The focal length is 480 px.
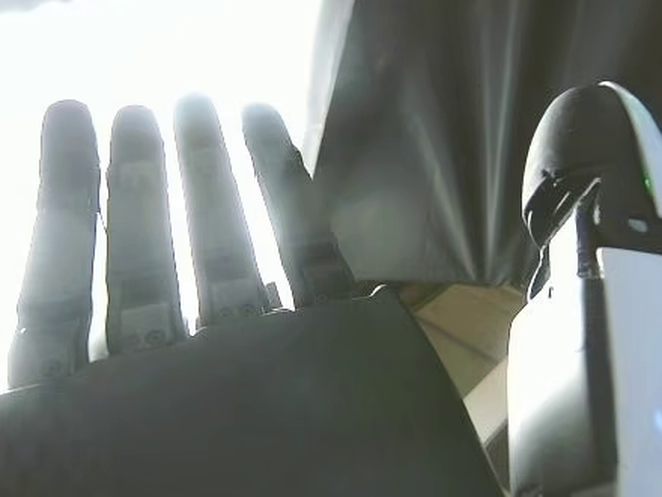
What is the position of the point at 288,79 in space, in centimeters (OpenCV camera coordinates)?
(-5.4, -21.5, 61.3)

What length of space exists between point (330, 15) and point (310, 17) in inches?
1.31

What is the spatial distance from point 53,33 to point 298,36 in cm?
27.8

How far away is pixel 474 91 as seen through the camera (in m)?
0.763

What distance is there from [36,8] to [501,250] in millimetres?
861

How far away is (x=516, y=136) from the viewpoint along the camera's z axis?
2.622 ft

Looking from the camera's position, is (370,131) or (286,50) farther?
(370,131)

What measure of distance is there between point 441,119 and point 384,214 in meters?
0.241

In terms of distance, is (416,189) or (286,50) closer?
(286,50)

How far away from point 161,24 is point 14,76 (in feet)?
0.432

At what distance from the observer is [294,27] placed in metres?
0.551

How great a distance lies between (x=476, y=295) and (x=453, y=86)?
314.7 cm

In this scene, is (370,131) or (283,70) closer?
(283,70)

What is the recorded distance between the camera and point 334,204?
3.260 feet

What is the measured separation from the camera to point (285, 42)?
56.0 centimetres

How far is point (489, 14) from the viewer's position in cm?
69.9

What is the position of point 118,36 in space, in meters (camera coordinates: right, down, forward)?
(-0.184, -0.183, 0.411)

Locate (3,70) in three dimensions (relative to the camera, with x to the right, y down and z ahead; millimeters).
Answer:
(-256, -140, 366)

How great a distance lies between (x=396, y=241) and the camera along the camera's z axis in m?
1.021

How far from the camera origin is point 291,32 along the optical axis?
0.553 metres

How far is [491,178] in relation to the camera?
85.9 centimetres
